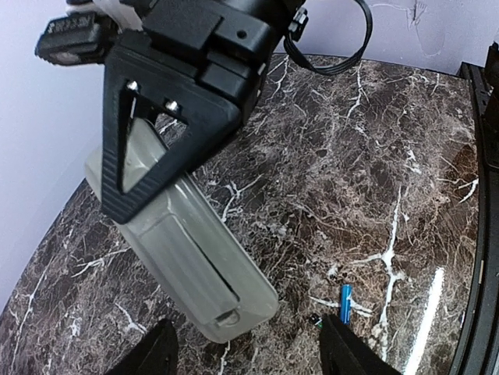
Operator: so is the blue battery seen at (347, 288) left of the tool tip or what
(yes/no)
Robot: No
Operator: How far does the camera sit from the blue battery seen at (347, 288)?
Robot: About 256 mm
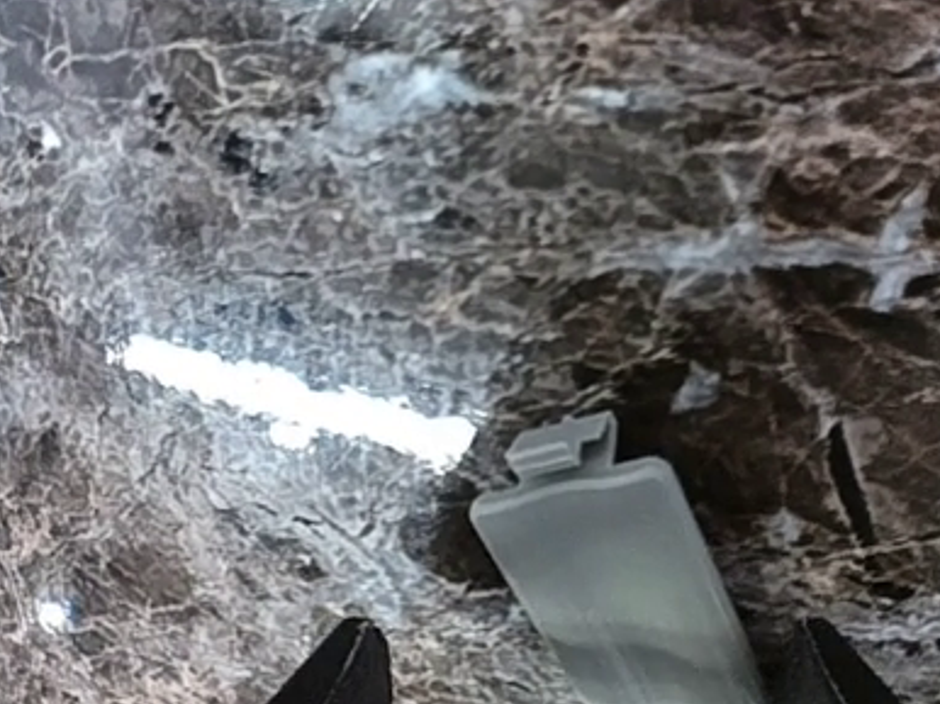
Operator: How far does the camera sit from the small grey cover seen at (597, 546)?
Robot: About 89 mm
